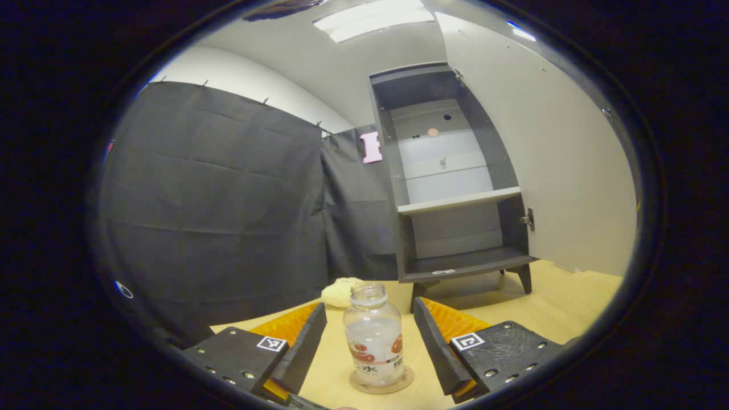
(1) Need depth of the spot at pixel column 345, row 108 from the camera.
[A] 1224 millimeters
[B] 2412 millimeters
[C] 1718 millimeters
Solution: B
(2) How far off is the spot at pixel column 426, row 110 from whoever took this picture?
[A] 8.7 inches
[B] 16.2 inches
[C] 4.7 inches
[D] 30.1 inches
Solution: D
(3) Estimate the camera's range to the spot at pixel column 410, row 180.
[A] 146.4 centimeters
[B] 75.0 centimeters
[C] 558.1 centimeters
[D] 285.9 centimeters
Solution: B
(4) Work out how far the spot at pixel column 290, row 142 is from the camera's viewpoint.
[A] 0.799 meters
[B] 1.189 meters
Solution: B
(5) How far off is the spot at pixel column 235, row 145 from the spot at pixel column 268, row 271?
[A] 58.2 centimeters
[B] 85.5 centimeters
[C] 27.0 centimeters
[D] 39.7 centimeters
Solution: B
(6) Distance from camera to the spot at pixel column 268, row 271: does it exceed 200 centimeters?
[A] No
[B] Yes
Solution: A
